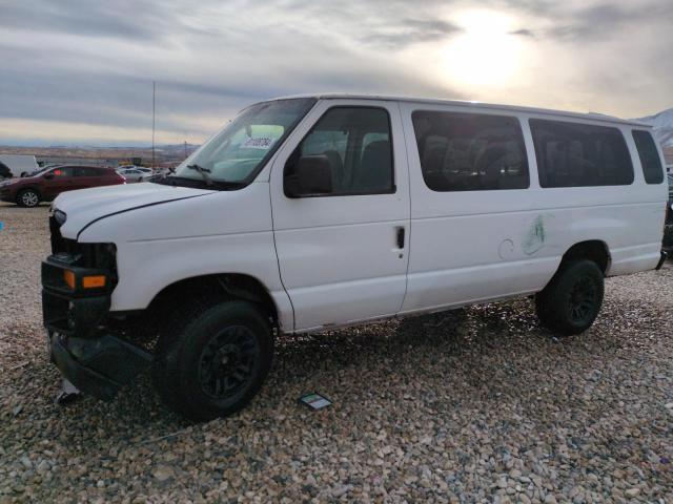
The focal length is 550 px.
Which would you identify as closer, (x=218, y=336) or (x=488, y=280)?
(x=218, y=336)

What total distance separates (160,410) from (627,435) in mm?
3120

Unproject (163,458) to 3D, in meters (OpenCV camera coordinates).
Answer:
(-1.00, 1.20, 3.18)

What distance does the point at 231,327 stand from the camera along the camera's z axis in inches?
136

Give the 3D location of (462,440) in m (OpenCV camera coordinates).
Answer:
(0.80, 1.20, 3.48)

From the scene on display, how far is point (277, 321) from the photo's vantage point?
3.81 m

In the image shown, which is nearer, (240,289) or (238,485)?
(238,485)

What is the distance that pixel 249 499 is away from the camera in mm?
2863

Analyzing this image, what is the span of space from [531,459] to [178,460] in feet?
6.86

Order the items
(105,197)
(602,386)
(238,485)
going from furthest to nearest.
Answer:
(602,386)
(105,197)
(238,485)

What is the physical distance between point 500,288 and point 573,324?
1.15 meters

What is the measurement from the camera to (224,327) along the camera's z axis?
3.43 meters

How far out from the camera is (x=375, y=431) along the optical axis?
3.56 m

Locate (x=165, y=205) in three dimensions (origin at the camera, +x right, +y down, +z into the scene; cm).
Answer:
(-100, -27, 321)

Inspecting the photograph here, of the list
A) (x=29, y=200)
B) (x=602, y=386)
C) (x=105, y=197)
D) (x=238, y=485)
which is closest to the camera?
(x=238, y=485)

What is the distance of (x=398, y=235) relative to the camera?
4020 mm

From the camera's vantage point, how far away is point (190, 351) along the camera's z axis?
3.30 metres

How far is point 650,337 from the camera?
5508 millimetres

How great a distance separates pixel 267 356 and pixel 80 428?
4.10ft

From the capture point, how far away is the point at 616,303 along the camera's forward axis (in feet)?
22.1

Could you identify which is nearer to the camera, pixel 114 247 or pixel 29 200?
pixel 114 247

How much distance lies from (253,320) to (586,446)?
2.25 metres

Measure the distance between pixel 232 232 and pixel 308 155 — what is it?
0.72 meters
